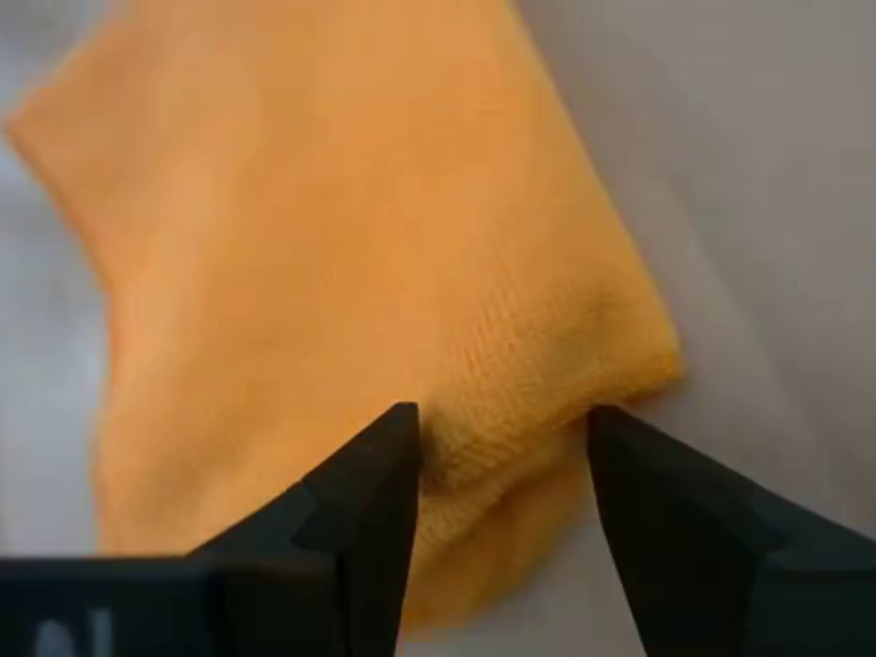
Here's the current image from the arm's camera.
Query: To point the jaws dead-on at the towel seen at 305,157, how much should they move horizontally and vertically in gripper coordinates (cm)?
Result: left by 5.1 centimeters and up by 4.4 centimeters
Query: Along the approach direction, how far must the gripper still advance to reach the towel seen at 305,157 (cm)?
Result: about 5.9 centimeters
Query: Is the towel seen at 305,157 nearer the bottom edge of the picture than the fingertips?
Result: no
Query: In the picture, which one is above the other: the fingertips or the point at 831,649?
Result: the fingertips
